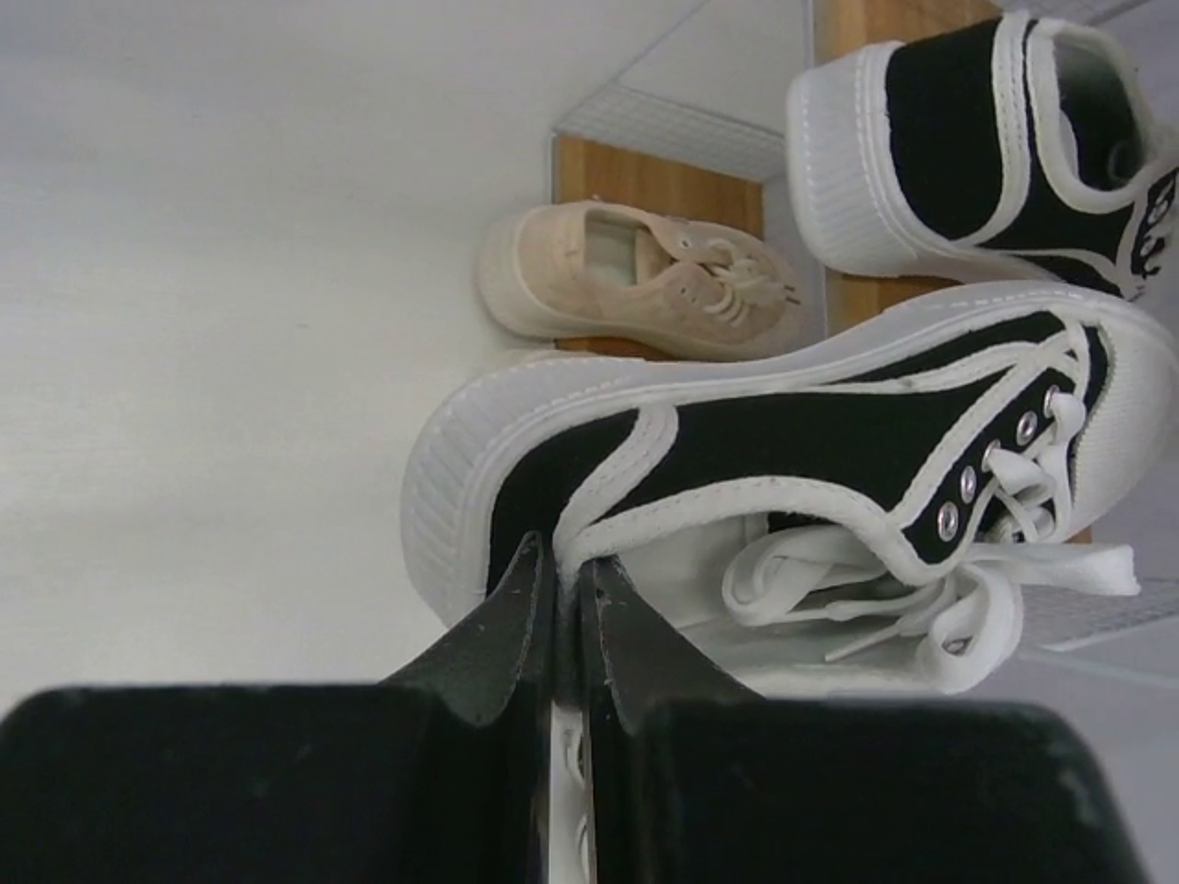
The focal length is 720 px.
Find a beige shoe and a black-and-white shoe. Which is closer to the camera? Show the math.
Beige shoe: pixel (697, 290), depth ≈ 45.6 cm
Black-and-white shoe: pixel (997, 148), depth ≈ 21.9 cm
Depths: 21.9 < 45.6
Closer: black-and-white shoe
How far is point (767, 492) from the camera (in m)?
0.139
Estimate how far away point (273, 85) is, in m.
0.415
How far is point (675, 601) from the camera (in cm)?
15.5
